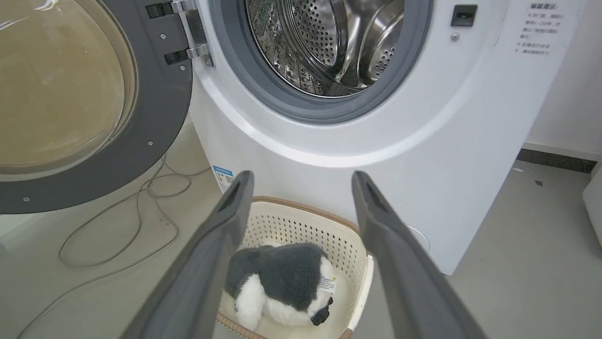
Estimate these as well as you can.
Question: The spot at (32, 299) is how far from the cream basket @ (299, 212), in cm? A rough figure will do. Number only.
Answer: 69

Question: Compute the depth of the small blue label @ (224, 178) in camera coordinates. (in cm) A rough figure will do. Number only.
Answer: 68

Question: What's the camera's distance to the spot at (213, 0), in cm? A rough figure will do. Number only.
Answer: 39

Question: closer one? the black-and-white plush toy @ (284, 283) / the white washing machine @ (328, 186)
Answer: black-and-white plush toy

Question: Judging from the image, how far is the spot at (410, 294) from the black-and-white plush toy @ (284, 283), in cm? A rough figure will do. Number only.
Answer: 39

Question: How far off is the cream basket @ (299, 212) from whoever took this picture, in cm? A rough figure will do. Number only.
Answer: 51

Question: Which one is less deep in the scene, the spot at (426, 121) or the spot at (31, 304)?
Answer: spot at (426, 121)

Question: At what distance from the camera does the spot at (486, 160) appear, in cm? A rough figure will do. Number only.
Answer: 32

